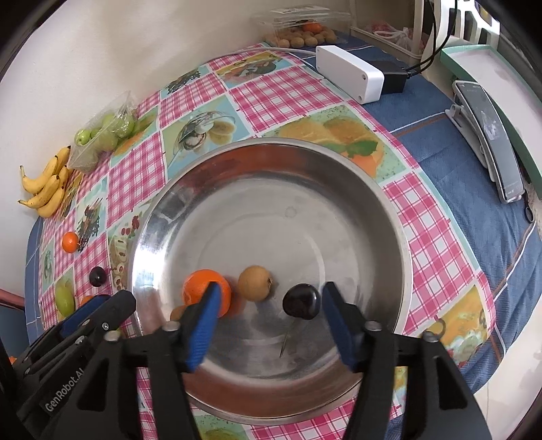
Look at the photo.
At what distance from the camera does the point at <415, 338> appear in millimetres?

~64 mm

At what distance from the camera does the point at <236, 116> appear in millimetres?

~238 mm

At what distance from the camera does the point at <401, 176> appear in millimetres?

~166 mm

